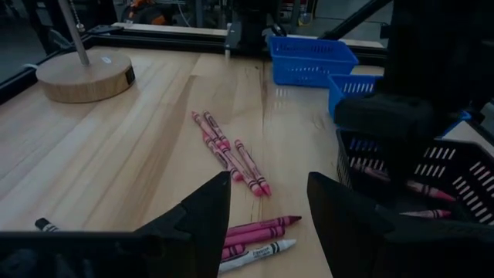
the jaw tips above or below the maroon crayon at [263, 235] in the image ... above
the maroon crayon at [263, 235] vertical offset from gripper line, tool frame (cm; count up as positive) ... -10
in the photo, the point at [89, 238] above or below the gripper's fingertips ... below
